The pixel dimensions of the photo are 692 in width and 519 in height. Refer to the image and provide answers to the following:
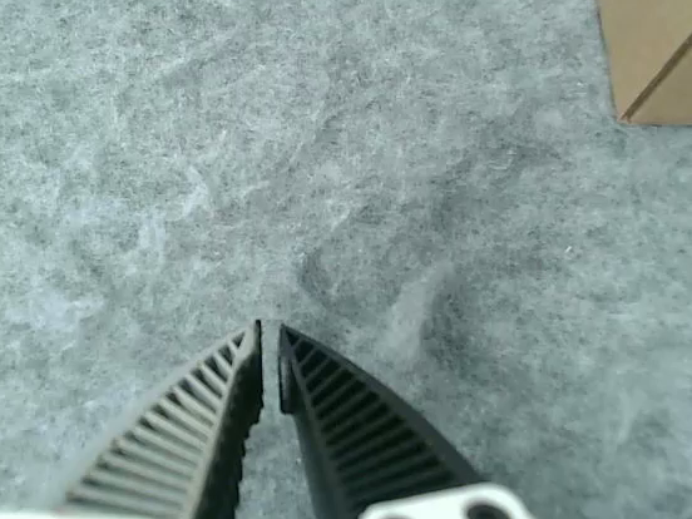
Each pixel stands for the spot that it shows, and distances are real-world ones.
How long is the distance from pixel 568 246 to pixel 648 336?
0.102 ft

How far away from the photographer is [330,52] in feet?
0.612

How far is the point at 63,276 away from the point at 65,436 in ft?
0.145

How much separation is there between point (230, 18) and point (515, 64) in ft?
0.313

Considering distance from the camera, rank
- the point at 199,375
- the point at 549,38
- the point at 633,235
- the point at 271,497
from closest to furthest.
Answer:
the point at 199,375
the point at 271,497
the point at 633,235
the point at 549,38

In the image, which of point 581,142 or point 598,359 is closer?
point 598,359

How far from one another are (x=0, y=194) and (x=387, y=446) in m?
0.142

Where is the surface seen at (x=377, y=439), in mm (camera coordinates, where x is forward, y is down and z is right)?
(95, 30, 5)

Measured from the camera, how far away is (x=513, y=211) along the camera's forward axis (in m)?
0.167

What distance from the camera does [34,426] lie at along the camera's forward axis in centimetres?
14.5

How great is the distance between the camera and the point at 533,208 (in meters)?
0.167

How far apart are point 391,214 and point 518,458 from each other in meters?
0.073

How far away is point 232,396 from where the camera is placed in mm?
104

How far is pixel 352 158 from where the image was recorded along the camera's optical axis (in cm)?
17.2

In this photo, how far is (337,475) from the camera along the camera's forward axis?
0.087m

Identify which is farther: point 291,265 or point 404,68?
point 404,68

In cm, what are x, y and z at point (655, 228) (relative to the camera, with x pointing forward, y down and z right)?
(16.5, -0.9, 8.8)

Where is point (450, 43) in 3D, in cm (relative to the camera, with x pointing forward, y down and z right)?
(18.7, -7.0, 3.4)

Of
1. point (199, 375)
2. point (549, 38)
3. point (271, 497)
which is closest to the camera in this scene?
point (199, 375)

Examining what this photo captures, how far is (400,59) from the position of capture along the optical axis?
185 millimetres

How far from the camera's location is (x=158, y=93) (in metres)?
0.180

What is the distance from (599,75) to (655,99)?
0.024 m
